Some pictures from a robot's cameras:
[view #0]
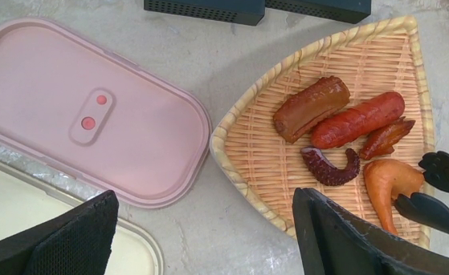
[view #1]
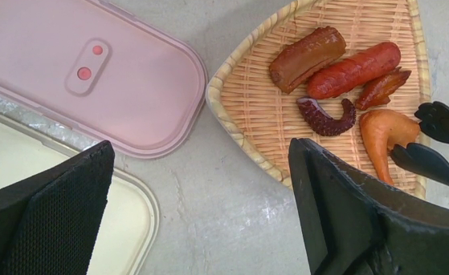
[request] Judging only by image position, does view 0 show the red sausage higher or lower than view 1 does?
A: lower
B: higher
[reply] A: lower
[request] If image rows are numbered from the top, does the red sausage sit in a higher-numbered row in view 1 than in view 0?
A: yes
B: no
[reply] B: no
